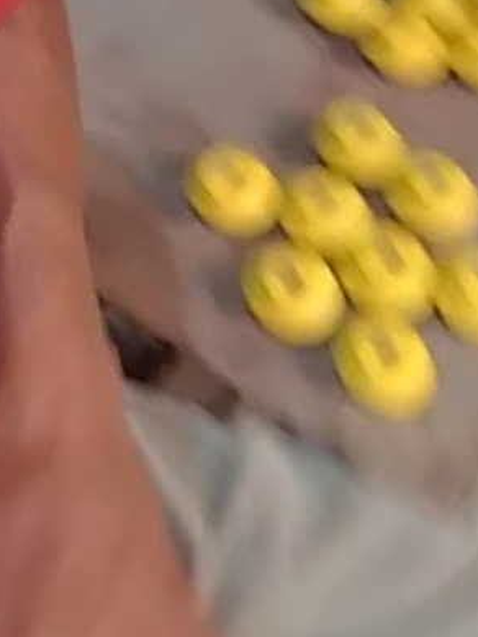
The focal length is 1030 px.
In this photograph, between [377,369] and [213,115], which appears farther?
[213,115]

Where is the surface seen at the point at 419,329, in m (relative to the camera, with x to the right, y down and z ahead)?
(0.097, 0.005, 0.565)

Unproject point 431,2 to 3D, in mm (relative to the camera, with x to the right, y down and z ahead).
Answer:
(127, -208, 663)

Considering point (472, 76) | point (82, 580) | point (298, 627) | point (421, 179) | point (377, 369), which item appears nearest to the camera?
point (82, 580)

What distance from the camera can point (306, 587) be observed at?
1.581ft

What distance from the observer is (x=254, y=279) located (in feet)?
1.825

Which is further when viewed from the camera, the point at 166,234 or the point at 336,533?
the point at 166,234

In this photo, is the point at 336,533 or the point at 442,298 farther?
the point at 442,298

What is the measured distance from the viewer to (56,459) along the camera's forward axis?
0.868ft

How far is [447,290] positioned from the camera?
22.02 inches

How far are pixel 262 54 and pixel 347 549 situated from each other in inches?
13.52

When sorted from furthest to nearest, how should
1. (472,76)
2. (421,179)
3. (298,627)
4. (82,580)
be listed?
(472,76) > (421,179) > (298,627) > (82,580)

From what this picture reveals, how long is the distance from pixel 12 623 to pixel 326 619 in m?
0.255

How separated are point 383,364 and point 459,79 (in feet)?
0.733

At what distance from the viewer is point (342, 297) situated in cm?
56.8

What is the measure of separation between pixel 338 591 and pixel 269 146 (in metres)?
0.275

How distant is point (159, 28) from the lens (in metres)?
0.700

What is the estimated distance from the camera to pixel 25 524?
25.6 centimetres

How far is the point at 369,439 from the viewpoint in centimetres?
54.0

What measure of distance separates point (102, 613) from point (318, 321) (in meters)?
0.316

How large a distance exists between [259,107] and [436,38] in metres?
0.123

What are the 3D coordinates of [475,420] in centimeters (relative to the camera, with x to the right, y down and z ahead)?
(12.2, 5.1, 55.0)

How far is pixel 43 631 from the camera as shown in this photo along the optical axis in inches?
9.91
